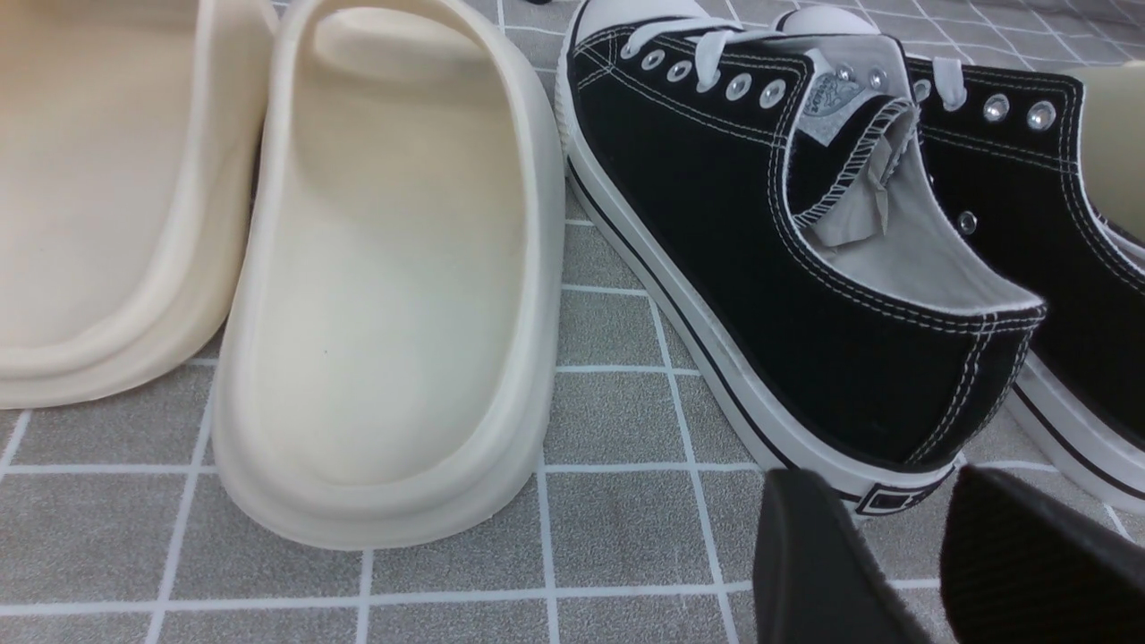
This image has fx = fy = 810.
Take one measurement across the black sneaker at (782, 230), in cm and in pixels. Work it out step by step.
Actual span ≈ 11.0 cm
Opposite edges: (663, 311), (915, 140)
Apparent span = √((915 - 663)² + (311 - 140)²) = 305 px
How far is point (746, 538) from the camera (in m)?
0.269
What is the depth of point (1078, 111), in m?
0.283
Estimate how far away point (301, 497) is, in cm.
21.3
